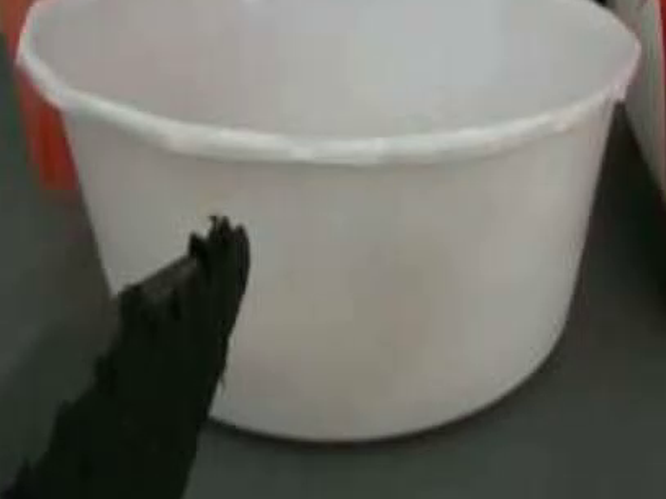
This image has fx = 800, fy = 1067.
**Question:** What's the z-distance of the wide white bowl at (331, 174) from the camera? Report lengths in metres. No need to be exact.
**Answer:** Approximately 0.23 metres.

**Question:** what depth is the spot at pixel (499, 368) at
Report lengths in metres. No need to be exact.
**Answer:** Around 0.28 metres.

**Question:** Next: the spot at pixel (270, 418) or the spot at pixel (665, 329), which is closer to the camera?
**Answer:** Should be the spot at pixel (270, 418).

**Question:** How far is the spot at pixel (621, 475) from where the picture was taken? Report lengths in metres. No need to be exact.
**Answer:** Its depth is about 0.26 metres.

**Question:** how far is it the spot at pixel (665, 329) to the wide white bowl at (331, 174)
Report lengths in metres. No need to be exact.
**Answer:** The distance is about 0.18 metres.

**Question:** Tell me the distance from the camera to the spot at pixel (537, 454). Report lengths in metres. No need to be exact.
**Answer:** I'd estimate 0.27 metres.

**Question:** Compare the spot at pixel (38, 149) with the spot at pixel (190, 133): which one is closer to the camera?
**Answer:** the spot at pixel (190, 133)

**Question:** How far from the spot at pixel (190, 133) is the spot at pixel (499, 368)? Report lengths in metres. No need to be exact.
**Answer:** Best guess: 0.12 metres.

